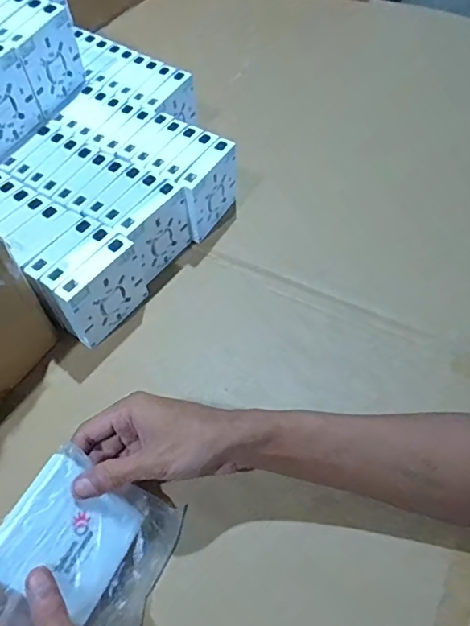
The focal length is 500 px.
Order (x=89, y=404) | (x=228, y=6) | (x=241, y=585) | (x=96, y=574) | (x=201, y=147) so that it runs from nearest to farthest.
(x=96, y=574)
(x=241, y=585)
(x=89, y=404)
(x=201, y=147)
(x=228, y=6)

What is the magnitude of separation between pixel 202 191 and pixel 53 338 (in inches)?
8.61

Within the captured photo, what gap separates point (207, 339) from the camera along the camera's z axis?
20.55 inches

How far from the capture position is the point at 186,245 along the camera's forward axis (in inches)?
22.86

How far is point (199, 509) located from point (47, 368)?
20.4 centimetres

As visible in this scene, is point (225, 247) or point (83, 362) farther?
point (225, 247)

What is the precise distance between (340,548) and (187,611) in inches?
5.10

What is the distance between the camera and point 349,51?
924mm

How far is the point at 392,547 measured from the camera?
15.75 inches

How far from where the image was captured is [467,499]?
37.8 cm

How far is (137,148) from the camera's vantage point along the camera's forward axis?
553 millimetres

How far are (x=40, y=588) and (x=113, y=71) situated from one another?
573 mm

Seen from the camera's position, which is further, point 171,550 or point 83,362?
point 83,362

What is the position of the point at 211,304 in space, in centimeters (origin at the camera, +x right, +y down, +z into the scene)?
(-2.6, -0.9, 54.3)

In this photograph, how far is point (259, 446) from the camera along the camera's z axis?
38.0 centimetres

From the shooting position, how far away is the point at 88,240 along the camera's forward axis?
0.480 m

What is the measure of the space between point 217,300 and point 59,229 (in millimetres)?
177

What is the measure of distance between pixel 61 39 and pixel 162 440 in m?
0.470

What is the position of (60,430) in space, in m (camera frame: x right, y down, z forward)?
(-0.163, 0.109, 0.466)

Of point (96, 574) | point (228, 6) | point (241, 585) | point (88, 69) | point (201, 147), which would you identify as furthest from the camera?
point (228, 6)

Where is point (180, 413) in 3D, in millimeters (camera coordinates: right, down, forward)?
(-41, 76, 375)

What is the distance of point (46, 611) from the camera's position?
319 mm

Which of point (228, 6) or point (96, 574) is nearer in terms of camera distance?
point (96, 574)
